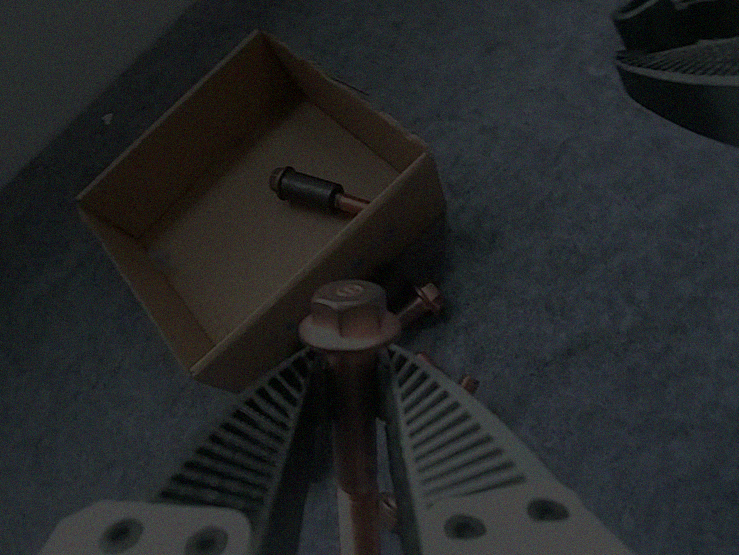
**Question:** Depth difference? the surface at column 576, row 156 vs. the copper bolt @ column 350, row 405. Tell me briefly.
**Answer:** Around 6.3 inches deeper.

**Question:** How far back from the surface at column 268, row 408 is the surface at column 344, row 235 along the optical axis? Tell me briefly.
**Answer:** About 5.3 inches.

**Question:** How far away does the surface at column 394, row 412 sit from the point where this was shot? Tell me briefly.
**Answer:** I'd estimate 4.2 inches.

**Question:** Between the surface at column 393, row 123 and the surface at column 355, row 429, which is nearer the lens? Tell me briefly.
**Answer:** The surface at column 355, row 429 is in front.

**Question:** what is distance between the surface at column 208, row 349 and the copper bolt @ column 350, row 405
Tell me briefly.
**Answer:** 7.3 inches or so.

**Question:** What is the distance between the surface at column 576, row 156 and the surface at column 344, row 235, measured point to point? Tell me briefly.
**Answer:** Looks like 5.3 inches.

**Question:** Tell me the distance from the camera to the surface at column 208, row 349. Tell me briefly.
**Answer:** Maybe 11.1 inches.

